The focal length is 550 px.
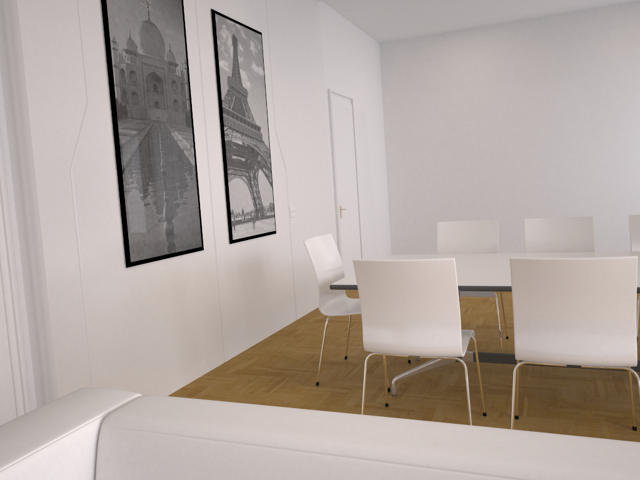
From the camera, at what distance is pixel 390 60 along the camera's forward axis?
889 centimetres

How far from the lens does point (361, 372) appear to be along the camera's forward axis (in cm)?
376

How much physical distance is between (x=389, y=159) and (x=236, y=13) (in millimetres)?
4928

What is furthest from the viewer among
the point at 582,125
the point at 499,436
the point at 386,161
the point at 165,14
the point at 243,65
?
the point at 386,161

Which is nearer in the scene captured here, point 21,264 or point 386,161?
point 21,264

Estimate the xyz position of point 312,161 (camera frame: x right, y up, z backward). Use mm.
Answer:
(-82, 705, -5848)

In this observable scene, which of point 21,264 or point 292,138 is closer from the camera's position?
point 21,264

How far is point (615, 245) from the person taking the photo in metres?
7.92

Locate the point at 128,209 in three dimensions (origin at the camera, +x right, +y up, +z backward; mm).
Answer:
(-1128, 114, -3264)

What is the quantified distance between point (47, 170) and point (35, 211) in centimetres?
21

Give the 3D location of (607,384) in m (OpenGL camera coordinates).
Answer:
(1.70, -0.92, -3.28)

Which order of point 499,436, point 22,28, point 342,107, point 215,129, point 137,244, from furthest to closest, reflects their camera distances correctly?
point 342,107 → point 215,129 → point 137,244 → point 22,28 → point 499,436

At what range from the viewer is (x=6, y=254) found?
8.87 feet

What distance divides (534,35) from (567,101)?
1.08 meters

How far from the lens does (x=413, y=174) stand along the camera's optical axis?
8926mm

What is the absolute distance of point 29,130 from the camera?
8.82ft

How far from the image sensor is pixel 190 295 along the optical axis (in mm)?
3819

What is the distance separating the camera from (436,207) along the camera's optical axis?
8.84m

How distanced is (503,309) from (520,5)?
493cm

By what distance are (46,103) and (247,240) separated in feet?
6.83

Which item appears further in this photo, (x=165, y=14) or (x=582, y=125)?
(x=582, y=125)

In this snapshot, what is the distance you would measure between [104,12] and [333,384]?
8.61ft

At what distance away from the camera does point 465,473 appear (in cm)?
83
